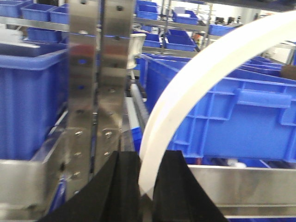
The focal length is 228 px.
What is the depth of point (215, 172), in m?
0.41
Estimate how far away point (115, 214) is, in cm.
8.1
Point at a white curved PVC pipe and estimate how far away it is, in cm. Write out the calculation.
Location: (194, 79)
Edges: (139, 158), (275, 14)
Apparent size = √((275 − 139)² + (158 − 14)²) = 198 px
True size ≈ 8.3 cm
Distance from the camera = focal length × true size ÷ apparent size = 228 × 8.3 ÷ 198 = 9.6 cm
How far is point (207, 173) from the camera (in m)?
0.41
